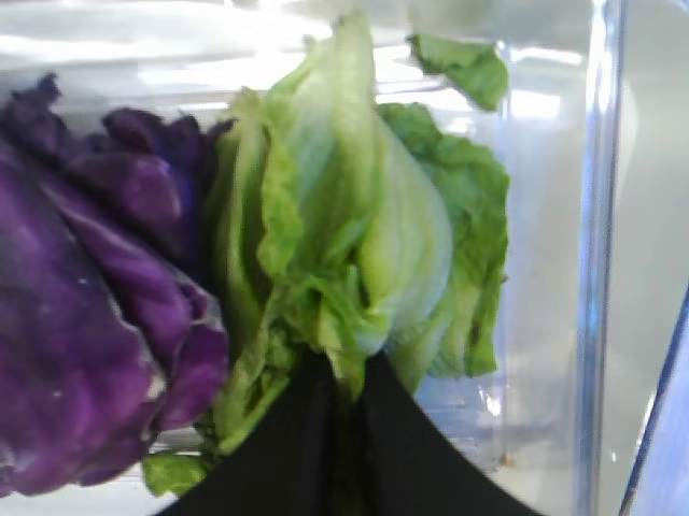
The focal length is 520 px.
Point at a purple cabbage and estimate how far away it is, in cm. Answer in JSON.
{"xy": [86, 323], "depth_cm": 10.6}
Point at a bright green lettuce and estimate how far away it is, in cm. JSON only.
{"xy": [345, 237], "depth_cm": 10.3}
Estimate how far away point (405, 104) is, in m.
0.13
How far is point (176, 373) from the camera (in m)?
0.11
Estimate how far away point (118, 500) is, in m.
0.16
